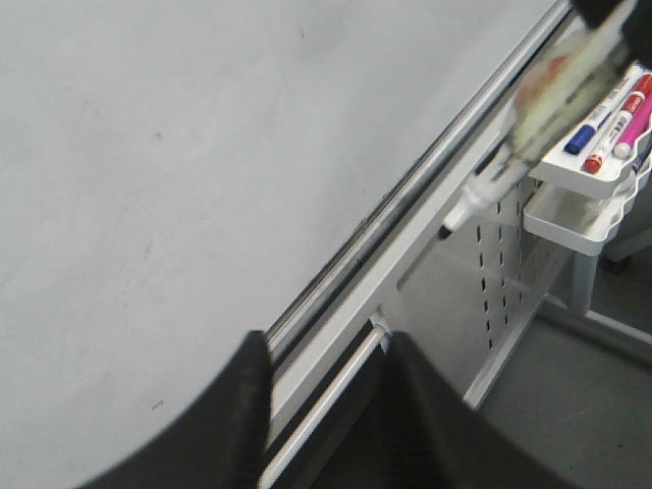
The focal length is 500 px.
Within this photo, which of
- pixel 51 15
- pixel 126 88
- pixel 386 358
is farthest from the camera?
pixel 126 88

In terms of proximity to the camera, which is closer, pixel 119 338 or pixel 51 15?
pixel 51 15

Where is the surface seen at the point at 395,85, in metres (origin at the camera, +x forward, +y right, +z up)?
(0.279, 0.038, 0.077)

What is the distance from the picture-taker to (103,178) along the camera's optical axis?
0.570 ft

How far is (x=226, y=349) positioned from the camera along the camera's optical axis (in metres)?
0.250

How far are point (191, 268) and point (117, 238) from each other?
0.124ft

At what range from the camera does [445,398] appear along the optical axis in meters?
0.083

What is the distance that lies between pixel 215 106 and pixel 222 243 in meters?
0.061

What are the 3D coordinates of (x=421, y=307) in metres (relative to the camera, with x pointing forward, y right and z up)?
(0.429, 0.081, -0.071)

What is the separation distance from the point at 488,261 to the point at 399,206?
0.755 ft

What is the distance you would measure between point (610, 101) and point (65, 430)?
0.535 m

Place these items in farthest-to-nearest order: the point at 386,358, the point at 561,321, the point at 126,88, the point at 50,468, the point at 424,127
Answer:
the point at 561,321, the point at 424,127, the point at 50,468, the point at 126,88, the point at 386,358

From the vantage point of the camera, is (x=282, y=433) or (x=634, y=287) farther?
(x=634, y=287)

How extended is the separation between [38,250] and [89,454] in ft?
0.314

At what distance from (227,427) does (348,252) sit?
0.230 metres

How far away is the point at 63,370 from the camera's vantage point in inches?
7.29

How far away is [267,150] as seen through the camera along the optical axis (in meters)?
0.225

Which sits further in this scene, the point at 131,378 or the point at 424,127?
the point at 424,127

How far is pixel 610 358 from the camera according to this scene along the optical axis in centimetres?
100.1

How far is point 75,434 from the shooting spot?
0.651 feet

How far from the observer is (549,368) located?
3.350ft

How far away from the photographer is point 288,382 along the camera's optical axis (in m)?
0.305

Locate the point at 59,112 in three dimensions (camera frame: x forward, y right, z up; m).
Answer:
(0.156, -0.082, 0.034)
